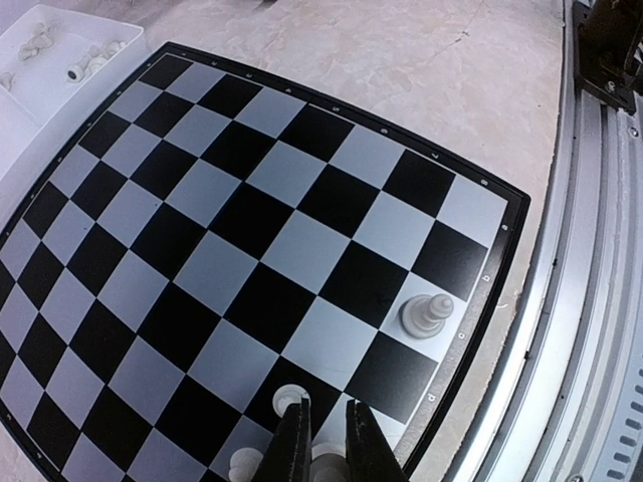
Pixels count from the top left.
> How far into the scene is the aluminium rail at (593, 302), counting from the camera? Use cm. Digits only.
17.0
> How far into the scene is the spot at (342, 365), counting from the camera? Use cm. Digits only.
14.7
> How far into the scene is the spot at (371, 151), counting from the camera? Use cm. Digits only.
18.8
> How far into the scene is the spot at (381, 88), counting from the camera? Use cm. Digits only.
22.8
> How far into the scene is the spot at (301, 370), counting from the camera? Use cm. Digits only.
14.7
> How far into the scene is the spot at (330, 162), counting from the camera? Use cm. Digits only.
18.5
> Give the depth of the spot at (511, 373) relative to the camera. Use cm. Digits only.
15.9
